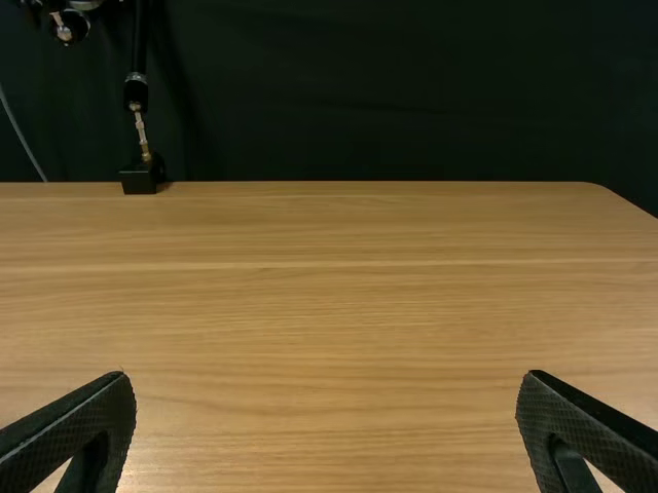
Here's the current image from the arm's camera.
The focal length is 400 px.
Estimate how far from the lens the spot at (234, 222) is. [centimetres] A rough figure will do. 50
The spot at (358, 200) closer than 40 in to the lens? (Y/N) Y
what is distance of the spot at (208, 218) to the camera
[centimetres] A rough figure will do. 51
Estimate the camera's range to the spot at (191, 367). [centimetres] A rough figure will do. 30
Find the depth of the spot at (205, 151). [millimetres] 699
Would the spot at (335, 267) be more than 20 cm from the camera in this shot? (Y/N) Y
